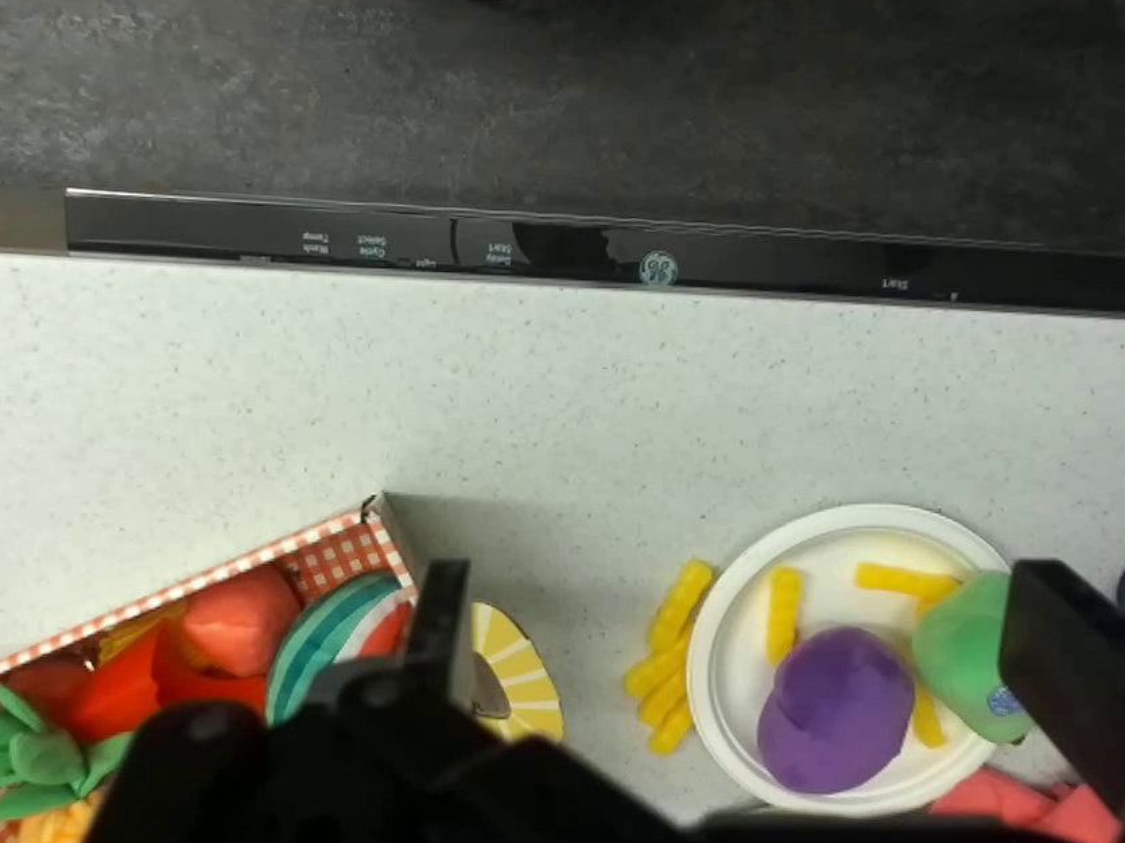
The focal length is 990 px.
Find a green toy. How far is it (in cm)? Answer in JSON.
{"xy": [959, 652], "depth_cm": 45.7}
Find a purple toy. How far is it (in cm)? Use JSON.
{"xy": [833, 713], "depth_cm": 45.8}
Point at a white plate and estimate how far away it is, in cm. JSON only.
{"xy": [708, 684], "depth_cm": 50.3}
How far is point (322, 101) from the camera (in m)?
1.206
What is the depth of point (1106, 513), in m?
0.492
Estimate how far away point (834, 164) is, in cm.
122.7
